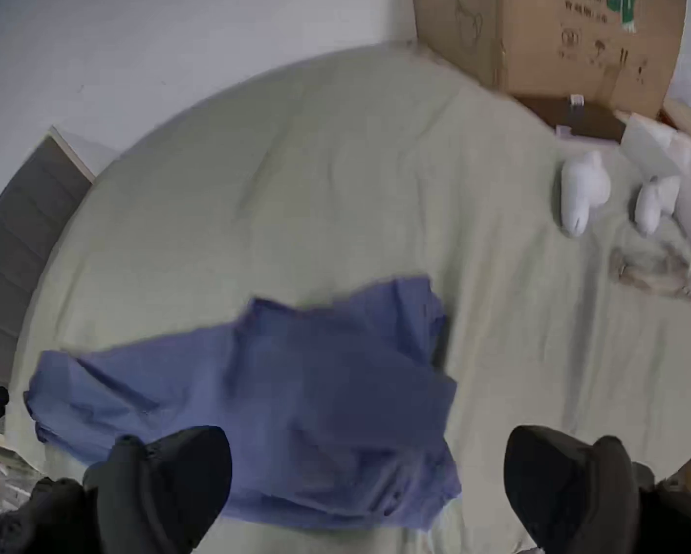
1. Estimate depth: point [261, 406]. Report lengths in centimetres.
Approximately 19.9 cm.
2. Say which is nearer to the lens: point [339, 335] or point [407, 254].
Point [339, 335].
3. Less than 10 cm between the lens and point [497, 263]?
No.
4. Give me the range from the camera to point [586, 330]. Report lengths in centimetres.
Approximately 17.1 cm.
5. What distance is point [142, 374] from the camera at? Report lengths in centimetres.
Approximately 24.5 cm.
6. Judge whether point [161, 354] lies more than 40 cm away from the camera.
No.
7. What's the spatial distance between point [142, 374] and point [497, 263]? Report lengths in centimetres.
Approximately 38.2 cm.
